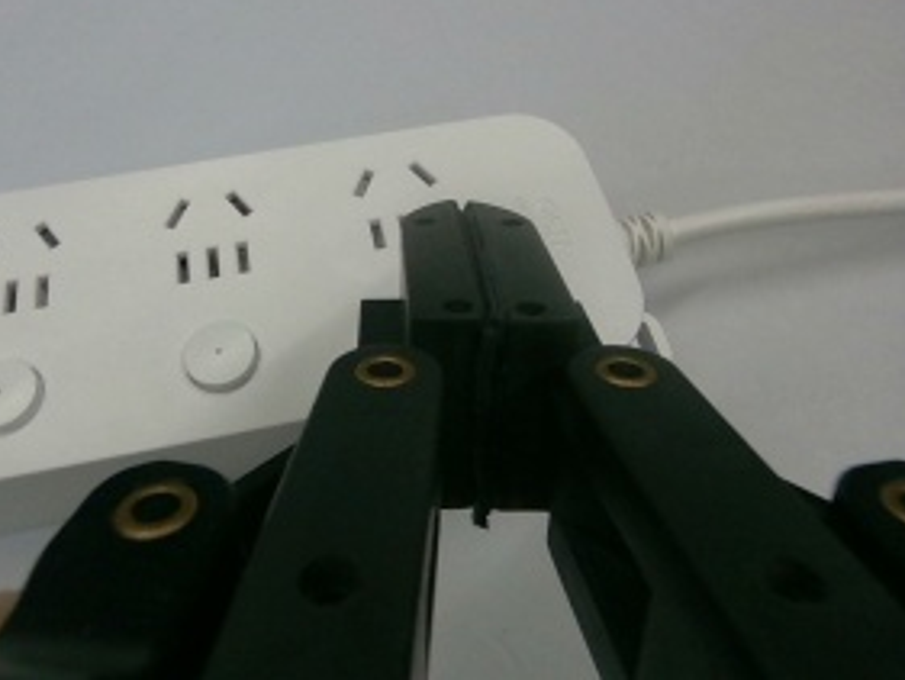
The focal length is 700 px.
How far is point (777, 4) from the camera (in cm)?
24.3
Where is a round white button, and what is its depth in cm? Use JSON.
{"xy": [220, 349], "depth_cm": 13.8}
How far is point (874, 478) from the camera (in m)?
0.064
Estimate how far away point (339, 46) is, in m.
0.231
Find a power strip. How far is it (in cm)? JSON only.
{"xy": [11, 343], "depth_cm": 14.0}
